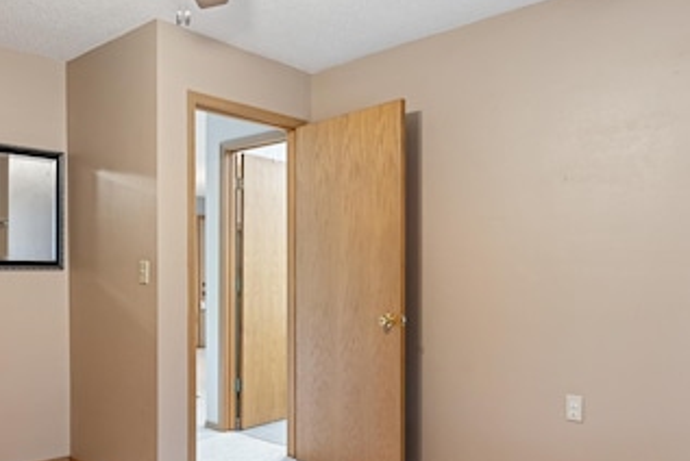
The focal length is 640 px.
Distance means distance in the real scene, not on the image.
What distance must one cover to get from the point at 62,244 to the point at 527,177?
2.50 metres

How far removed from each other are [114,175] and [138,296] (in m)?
0.67

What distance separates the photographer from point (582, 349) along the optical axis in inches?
114

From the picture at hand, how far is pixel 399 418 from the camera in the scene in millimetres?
3165

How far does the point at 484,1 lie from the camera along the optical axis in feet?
10.1

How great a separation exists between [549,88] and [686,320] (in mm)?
1150

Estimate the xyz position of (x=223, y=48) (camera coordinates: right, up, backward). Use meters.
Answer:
(-0.66, 0.95, -3.38)

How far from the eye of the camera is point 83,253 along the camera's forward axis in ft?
11.2

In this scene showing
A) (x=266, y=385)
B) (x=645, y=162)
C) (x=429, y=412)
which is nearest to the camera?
(x=645, y=162)

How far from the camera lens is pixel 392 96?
11.8 feet

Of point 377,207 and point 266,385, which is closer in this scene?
point 377,207

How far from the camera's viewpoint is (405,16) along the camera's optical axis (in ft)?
10.4

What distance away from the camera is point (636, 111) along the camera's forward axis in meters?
2.85

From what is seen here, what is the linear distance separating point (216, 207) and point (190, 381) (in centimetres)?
169

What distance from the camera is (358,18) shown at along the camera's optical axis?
3166mm

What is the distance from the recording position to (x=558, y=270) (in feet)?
9.84

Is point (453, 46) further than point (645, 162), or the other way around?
point (453, 46)

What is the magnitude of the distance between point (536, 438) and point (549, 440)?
0.19ft

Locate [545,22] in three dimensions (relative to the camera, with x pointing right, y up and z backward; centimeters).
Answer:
(87, 92, -310)

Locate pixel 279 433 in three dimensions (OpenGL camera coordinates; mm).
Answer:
(-465, -1420, -4316)

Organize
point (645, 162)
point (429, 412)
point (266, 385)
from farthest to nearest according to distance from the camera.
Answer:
point (266, 385) → point (429, 412) → point (645, 162)

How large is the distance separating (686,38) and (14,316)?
3.35m

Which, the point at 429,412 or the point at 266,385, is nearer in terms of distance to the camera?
the point at 429,412
